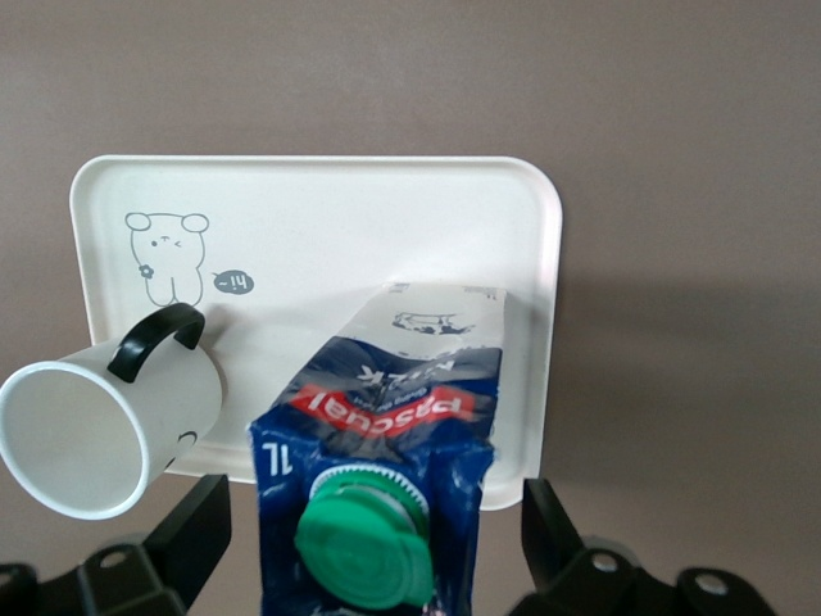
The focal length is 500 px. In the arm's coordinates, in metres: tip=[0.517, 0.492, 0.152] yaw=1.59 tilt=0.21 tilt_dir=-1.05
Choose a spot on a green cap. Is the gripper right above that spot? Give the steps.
Green cap: at (361, 539)
Going straight down, the gripper lands at: (381, 490)
Error right in the image ≈ 0.007 m (measured parallel to the ground, though from here the point appears left of the landing spot)
Error up in the image ≈ 0.018 m (measured parallel to the ground, though from here the point appears below the landing spot)
Image right, in the arm's axes = (cos(yaw), sin(yaw)) = (cos(1.59), sin(1.59)) = (-0.019, 1.000)
Image up, in the arm's axes = (-sin(yaw), cos(yaw)) = (-1.000, -0.019)
Move = error right · image right + error up · image up = 0.007 · (-0.019, 1.000) + 0.018 · (-1.000, -0.019) = (-0.018, 0.007) m
Target = tip + move = (0.517, 0.492) + (-0.018, 0.007) = (0.499, 0.499) m
Length of the move = √((-0.018)² + 0.007²) = 0.019 m
Lined up (within 0.02 m)? 0.019 < 0.02, so yes
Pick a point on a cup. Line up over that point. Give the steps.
Cup: at (95, 420)
Going straight down, the gripper lands at: (381, 490)
Error right in the image ≈ -0.222 m
Error up in the image ≈ -0.043 m (measured parallel to the ground, though from here the point appears above the landing spot)
Image right, in the arm's axes = (cos(yaw), sin(yaw)) = (cos(1.59), sin(1.59)) = (-0.019, 1.000)
Image up, in the arm's axes = (-sin(yaw), cos(yaw)) = (-1.000, -0.019)
Move = error right · image right + error up · image up = -0.222 · (-0.019, 1.000) + (-0.043) · (-1.000, -0.019) = (0.047, -0.221) m
Target = tip + move = (0.517, 0.492) + (0.047, -0.221) = (0.564, 0.271) m
Length of the move = √(0.047² + (-0.221)²) = 0.226 m
Already lined up (within 0.02 m)? 0.226 ≥ 0.02, so no
